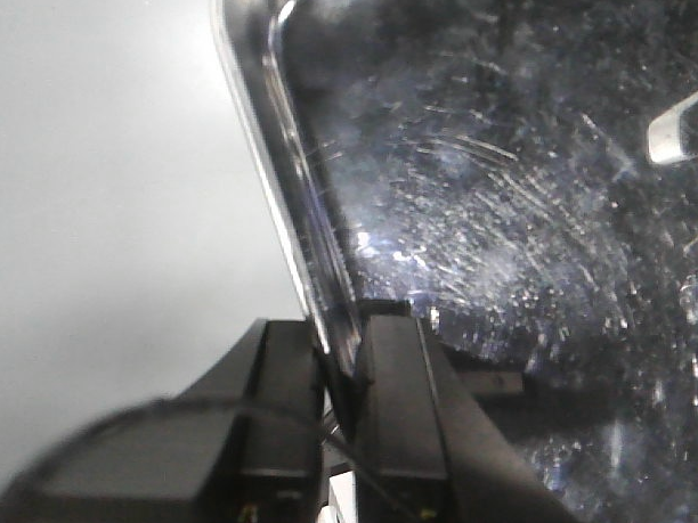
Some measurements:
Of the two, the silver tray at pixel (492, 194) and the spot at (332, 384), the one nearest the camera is the spot at (332, 384).
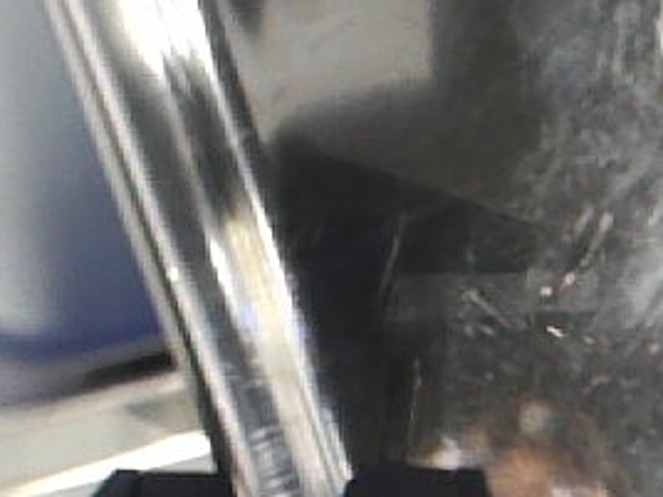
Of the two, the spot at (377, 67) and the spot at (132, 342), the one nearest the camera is the spot at (377, 67).
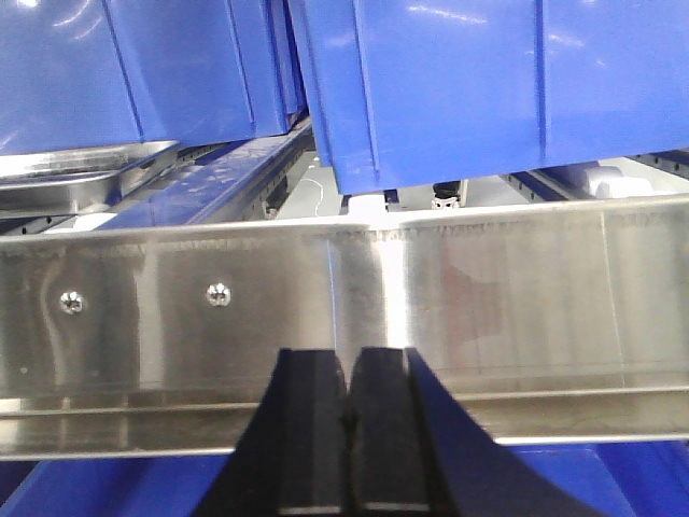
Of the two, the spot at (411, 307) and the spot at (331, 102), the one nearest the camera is the spot at (411, 307).
